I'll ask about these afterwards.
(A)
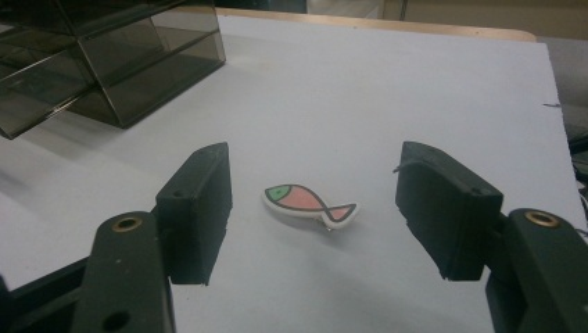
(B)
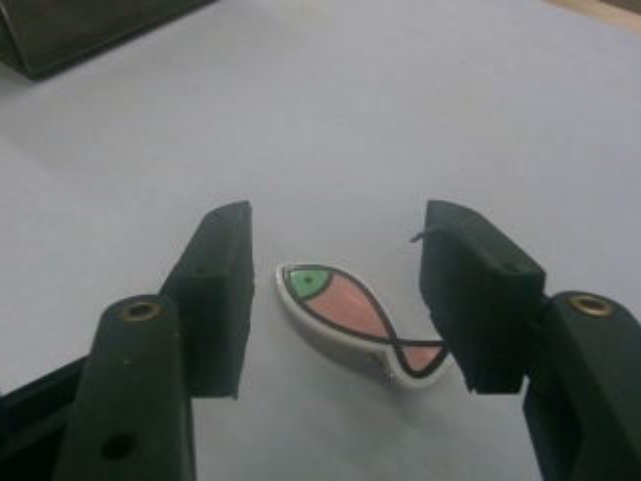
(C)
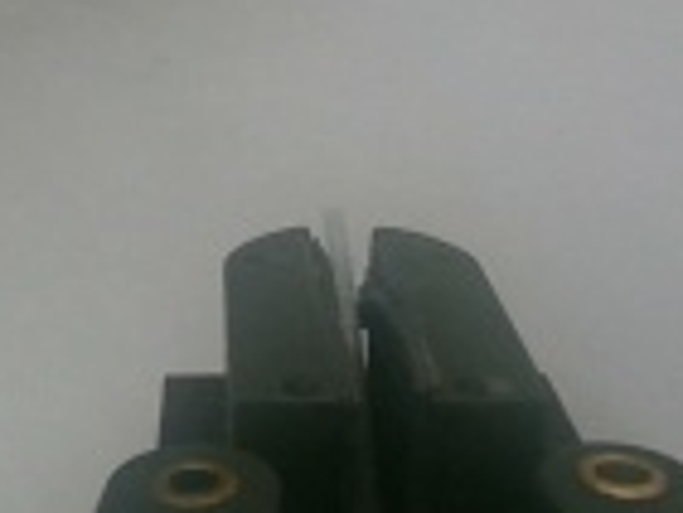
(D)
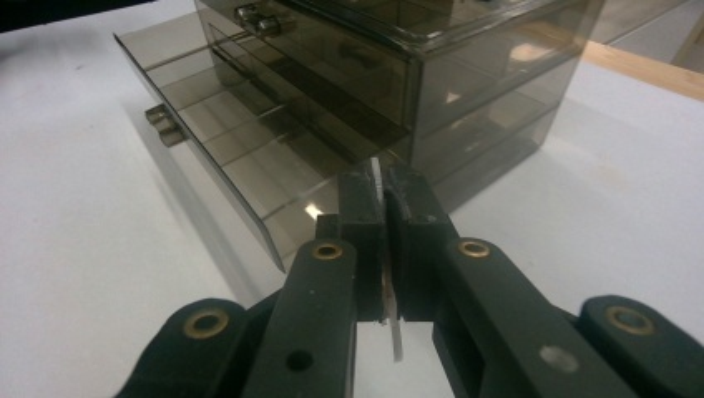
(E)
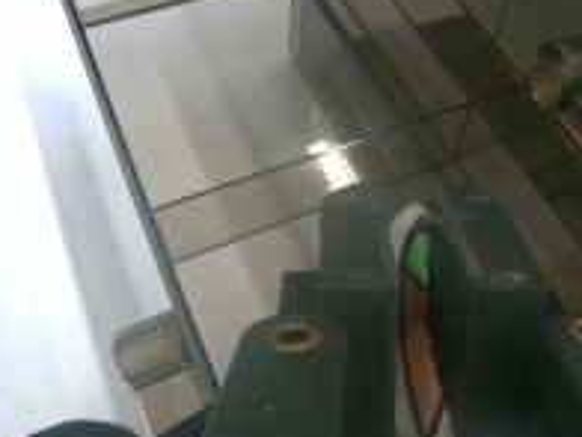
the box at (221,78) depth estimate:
20.5 centimeters
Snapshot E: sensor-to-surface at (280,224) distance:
17.4 centimeters
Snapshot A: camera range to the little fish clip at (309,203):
15.9 centimeters
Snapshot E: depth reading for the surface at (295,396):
6.3 centimeters
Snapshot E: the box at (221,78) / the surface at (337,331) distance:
14.6 centimeters
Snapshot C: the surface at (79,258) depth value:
17.0 centimeters
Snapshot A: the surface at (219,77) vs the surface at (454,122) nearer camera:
The surface at (454,122)
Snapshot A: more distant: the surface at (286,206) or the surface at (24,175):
The surface at (24,175)
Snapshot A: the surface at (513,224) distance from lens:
6.6 centimeters
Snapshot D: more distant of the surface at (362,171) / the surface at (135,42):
The surface at (135,42)
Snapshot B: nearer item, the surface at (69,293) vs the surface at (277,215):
The surface at (69,293)
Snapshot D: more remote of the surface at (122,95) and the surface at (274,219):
The surface at (122,95)
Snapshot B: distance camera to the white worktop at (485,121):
20.7 centimeters
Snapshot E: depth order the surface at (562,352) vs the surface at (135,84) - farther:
The surface at (135,84)
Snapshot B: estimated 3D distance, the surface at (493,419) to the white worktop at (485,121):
13.9 centimeters
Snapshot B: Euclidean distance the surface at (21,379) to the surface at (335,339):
8.2 centimeters
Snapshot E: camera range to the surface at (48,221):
17.3 centimeters
